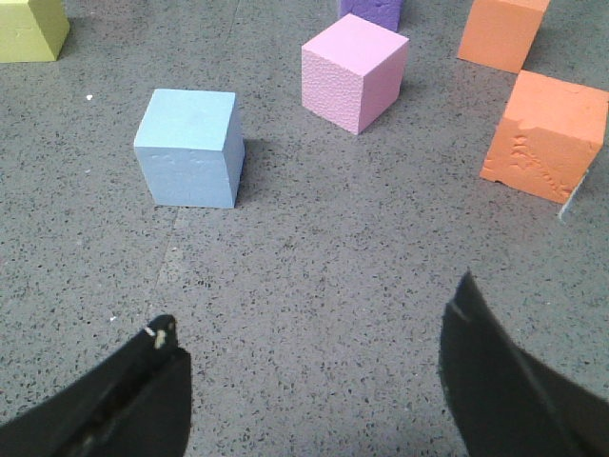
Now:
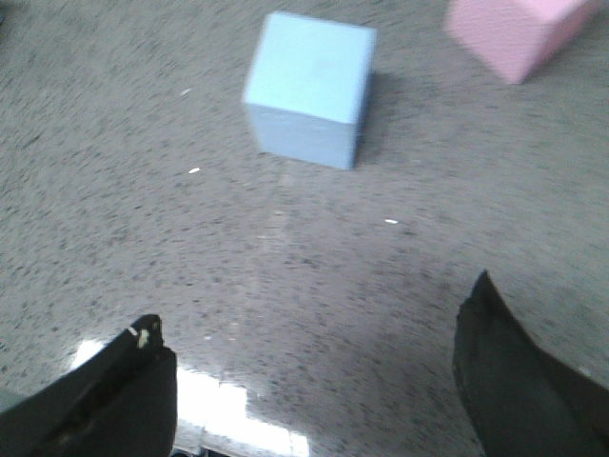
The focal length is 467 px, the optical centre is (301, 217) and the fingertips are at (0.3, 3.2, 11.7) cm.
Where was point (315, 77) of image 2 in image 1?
[192, 124]
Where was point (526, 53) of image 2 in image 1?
[359, 106]
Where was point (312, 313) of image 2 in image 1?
[208, 324]
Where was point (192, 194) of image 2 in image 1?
[93, 247]
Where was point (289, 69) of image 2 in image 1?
[171, 121]
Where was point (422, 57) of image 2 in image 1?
[286, 125]
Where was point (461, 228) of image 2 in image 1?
[330, 236]
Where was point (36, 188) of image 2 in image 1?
out of view
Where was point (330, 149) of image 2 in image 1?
[214, 186]
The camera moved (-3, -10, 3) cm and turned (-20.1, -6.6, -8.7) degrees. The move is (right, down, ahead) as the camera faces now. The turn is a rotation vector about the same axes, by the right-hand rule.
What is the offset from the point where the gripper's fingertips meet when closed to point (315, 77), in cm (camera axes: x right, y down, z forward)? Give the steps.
Match in image 1: (192, 124)
Lens distortion: small
With the camera's turn undone = (192, 124) rotated by (20.1, 6.6, 8.7) degrees = (266, -78)
Disparity in y = -78 - 77 = -155 px
Pixels from centre = -78 - 217 = -295 px
Depth = (focal length × move down - pixels from centre × move ahead) / disparity = (467 × (-10) - (-295) × 3) / (-155) = (-4670 - (-885)) / (-155) = -3785 / (-155) = 24.4 cm
Right of the camera = (x - centre x) × depth / focal length = (315 - 301) × 24.4 / 467 = 0.7 cm
Down from the camera = (y - centre y) × depth / focal length = (77 - 217) × 24.4 / 467 = -7.3 cm
From the fingertips = (right, down, depth) - fingertips = (0.7, -7.3, 24.4) - (0.3, 3.2, 11.7) = (0.4, -10.5, 12.7) cm
Is that point where the fingertips would close? no
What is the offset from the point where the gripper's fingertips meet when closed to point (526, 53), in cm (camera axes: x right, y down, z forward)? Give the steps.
Match in image 1: (359, 106)
Lens distortion: small
With the camera's turn undone = (359, 106) rotated by (20.1, 6.6, 8.7) degrees = (463, -80)
Disparity in y = -80 - 53 = -133 px
Pixels from centre = -80 - 217 = -297 px
Depth = (focal length × move down - pixels from centre × move ahead) / disparity = (467 × (-10) - (-297) × 3) / (-133) = (-4670 - (-891)) / (-133) = -3779 / (-133) = 28.4 cm
Right of the camera ≈ 13.5 cm
Down from the camera ≈ -9.8 cm
From the fingertips = (right, down, depth) - fingertips = (13.5, -9.8, 28.4) - (0.3, 3.2, 11.7) = (13.2, -13.0, 16.7) cm
Is that point where the fingertips would close? no
